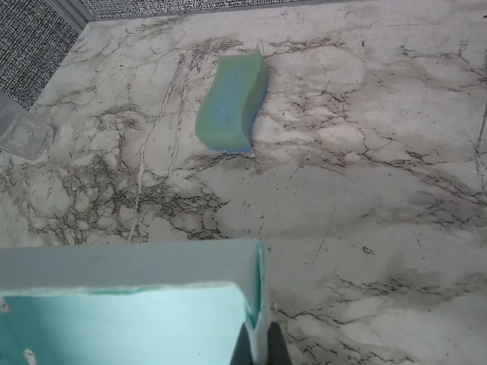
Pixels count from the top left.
Longest visible extent of the green curved sponge @ 234,99? Give it in centimetres.

approx. 11.1 centimetres

How wide should I open the fingers to get around the green curved sponge @ 234,99? Give it in centimetres.

approx. 6.2 centimetres

